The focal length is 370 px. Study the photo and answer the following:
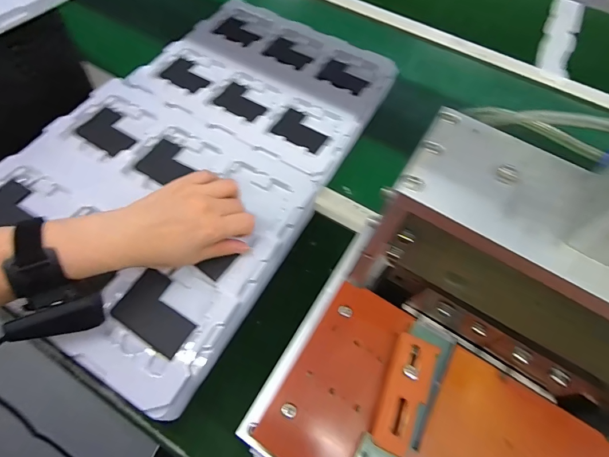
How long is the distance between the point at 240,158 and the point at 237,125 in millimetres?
73

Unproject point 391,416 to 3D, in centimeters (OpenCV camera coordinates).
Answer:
(5.9, 12.8, 26.5)

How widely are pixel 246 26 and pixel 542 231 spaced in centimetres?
58.2

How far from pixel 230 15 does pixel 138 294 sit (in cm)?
51.1

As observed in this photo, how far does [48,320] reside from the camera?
11.30 inches

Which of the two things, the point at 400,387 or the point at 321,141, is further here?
the point at 321,141

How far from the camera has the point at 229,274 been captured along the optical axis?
36.0 centimetres

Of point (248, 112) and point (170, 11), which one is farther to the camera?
point (170, 11)

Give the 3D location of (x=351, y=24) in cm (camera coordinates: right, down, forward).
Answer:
(11.2, -49.5, 86.5)

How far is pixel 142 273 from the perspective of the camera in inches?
14.13

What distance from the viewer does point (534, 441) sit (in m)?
0.281

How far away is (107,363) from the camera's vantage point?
0.313m

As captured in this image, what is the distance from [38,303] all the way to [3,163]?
20.9 centimetres

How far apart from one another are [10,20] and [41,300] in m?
0.304

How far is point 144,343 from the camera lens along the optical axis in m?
0.329

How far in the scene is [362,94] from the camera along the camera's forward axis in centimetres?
54.3

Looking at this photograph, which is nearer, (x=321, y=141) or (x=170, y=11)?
(x=321, y=141)

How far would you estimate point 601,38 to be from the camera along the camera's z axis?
0.861 meters

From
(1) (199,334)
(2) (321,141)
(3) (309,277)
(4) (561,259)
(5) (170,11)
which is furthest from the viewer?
(5) (170,11)

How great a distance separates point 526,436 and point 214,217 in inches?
11.40

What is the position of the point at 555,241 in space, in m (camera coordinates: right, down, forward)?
(0.125, 0.006, 0.193)

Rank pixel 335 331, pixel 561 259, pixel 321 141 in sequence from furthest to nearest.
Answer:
1. pixel 321 141
2. pixel 335 331
3. pixel 561 259

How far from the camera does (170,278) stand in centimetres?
36.3
